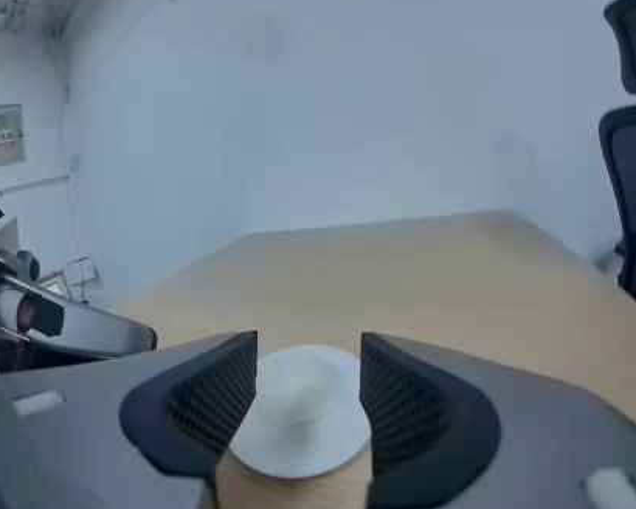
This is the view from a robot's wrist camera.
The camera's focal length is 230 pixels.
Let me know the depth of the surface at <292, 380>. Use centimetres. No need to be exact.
25 cm
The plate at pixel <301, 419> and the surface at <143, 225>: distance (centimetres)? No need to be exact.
159 cm
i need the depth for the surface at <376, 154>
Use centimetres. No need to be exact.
69 cm
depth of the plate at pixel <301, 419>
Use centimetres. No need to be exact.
21 cm
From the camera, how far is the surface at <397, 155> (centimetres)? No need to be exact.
67 cm
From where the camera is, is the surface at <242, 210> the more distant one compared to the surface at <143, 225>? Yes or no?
no
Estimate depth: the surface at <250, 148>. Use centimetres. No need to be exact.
84 cm
